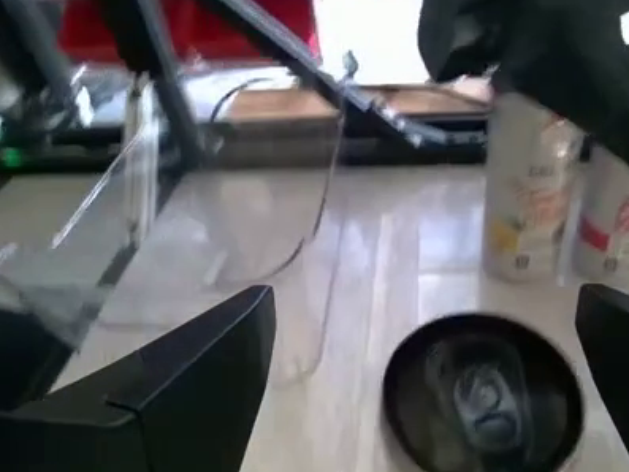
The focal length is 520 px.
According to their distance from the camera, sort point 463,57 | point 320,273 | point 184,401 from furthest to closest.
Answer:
point 320,273 → point 463,57 → point 184,401

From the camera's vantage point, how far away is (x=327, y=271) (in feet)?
1.312

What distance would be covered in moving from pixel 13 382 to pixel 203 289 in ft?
0.440

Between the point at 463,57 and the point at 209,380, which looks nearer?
the point at 209,380

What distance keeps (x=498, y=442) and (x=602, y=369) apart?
0.053 m

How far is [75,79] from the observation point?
2365 millimetres

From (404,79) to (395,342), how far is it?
1.206 feet

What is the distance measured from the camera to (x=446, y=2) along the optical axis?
150 millimetres

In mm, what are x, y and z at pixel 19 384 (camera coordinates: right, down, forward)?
(-194, 98, 370)

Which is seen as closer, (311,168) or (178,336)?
(178,336)

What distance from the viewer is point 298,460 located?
0.976 feet

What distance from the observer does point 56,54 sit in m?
2.320

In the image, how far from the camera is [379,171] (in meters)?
0.485

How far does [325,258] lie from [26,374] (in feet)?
0.719

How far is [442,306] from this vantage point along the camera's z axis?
0.355 meters

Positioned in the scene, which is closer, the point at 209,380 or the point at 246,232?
the point at 209,380

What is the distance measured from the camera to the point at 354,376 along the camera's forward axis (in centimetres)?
32.8

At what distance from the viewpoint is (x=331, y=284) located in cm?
39.0

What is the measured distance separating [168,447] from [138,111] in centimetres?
43.6

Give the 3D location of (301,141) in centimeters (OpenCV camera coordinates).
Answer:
(-1.1, -9.3, 50.8)

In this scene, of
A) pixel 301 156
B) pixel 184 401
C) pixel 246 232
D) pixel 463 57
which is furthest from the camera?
pixel 301 156

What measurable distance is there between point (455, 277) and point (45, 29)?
2410 millimetres

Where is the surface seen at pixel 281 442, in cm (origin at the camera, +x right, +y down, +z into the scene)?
(-1.8, 12.0, 30.7)
